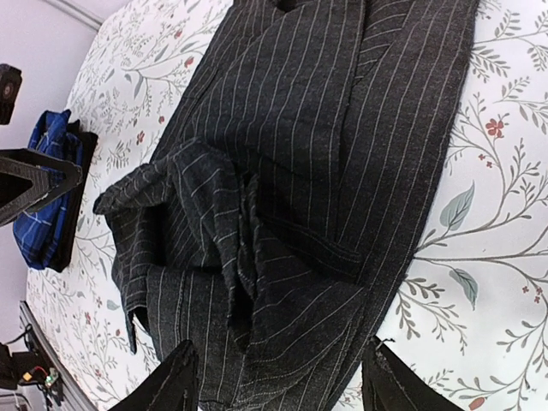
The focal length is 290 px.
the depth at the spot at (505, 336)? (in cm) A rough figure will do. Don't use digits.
twelve centimetres
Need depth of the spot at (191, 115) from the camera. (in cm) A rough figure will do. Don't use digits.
twenty-five centimetres
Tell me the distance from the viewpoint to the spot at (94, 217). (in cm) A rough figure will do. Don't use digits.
thirty-four centimetres
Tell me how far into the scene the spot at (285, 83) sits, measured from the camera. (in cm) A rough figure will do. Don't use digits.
nineteen centimetres
